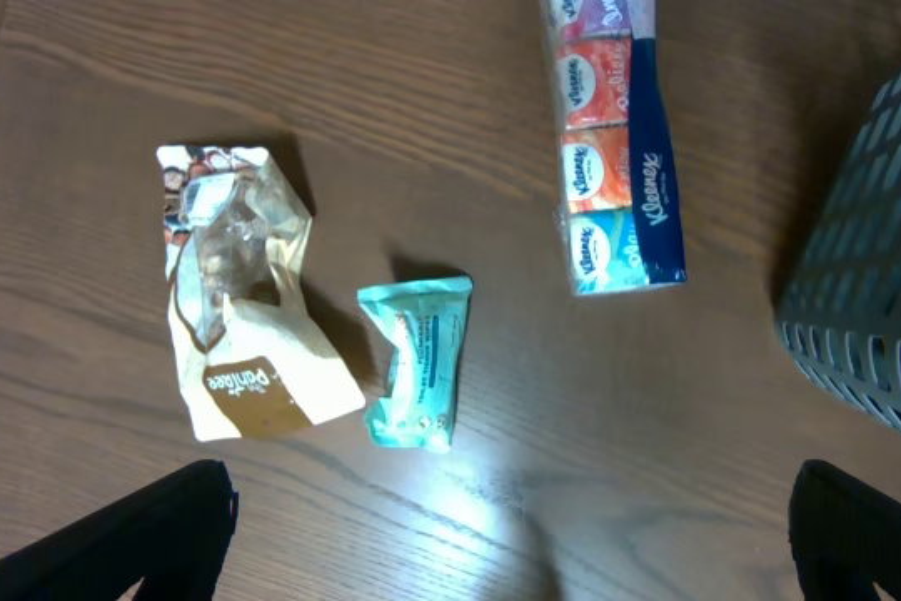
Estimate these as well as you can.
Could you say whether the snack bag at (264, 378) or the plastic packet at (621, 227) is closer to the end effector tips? The plastic packet.
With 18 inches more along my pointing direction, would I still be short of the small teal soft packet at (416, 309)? Nope.
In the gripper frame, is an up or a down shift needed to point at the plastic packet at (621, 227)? Down.
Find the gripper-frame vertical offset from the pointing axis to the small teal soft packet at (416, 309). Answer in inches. 3.8 inches down.
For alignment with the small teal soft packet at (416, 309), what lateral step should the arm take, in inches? 1.9 inches to the left.
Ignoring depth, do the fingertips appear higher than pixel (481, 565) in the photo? Yep.
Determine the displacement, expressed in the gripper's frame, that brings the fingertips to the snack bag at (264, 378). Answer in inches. 6.2 inches to the left; 5.6 inches down; 9.6 inches forward.
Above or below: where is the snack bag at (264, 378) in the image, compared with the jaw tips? Above.
